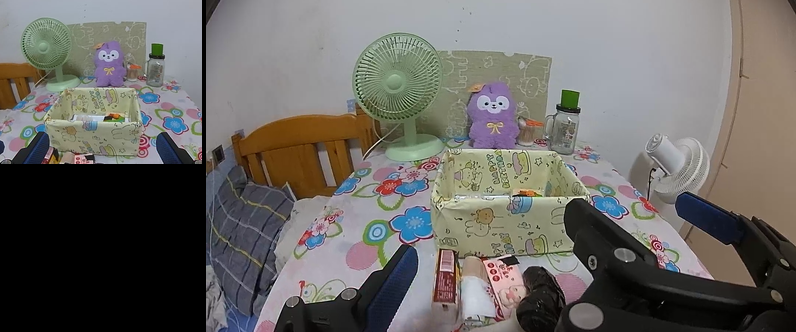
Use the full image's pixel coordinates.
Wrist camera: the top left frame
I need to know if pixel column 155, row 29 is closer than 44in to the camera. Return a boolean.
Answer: true
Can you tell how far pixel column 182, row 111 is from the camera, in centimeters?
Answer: around 41.6cm
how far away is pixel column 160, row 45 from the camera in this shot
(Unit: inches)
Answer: around 21.5in
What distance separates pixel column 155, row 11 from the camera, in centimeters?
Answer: around 60.9cm
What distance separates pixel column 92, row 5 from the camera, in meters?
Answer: around 0.636m
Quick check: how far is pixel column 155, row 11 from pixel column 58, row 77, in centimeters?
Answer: around 57.2cm
